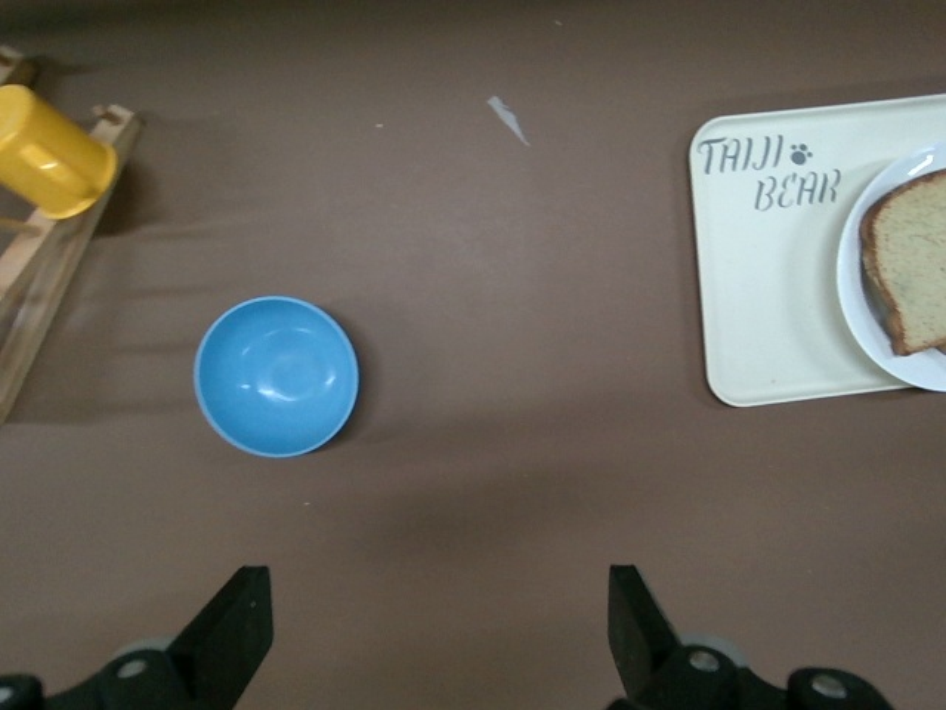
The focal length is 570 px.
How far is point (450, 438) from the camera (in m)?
0.53
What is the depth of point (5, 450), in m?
0.52
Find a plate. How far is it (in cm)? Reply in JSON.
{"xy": [921, 369], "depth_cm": 53.0}
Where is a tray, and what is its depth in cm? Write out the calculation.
Pixel: (779, 178)
Edge pixels: (815, 107), (838, 394)
Size in the image = √((838 - 815)² + (394 - 107)²) = 288 px
Actual size ≈ 26.5 cm
Distance = focal length · actual size / size in the image = 570 · 26.5 / 288 = 52.4 cm
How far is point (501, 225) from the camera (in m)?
0.52
